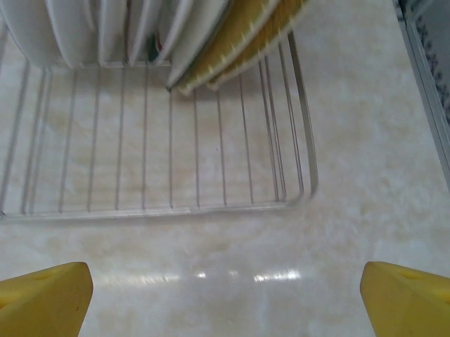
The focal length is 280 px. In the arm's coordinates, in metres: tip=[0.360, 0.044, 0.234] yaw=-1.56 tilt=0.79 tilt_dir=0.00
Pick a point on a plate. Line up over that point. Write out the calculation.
Plate: at (27, 19)
Spot straight below the gripper: (222, 270)
Error right in the image ≈ -0.183 m
Error up in the image ≈ 0.220 m
Image right, in the arm's axes = (cos(yaw), sin(yaw)) = (cos(-1.56), sin(-1.56)) = (0.011, -1.000)
Image up, in the arm's axes = (-sin(yaw), cos(yaw)) = (1.000, 0.011)
Move = error right · image right + error up · image up = -0.183 · (0.011, -1.000) + 0.220 · (1.000, 0.011) = (0.218, 0.185) m
Target = tip + move = (0.360, 0.044) + (0.218, 0.185) = (0.578, 0.229) m
Length of the move = √(0.218² + 0.185²) = 0.286 m
Lined up already (within 0.02 m)? 0.286 ≥ 0.02, so no
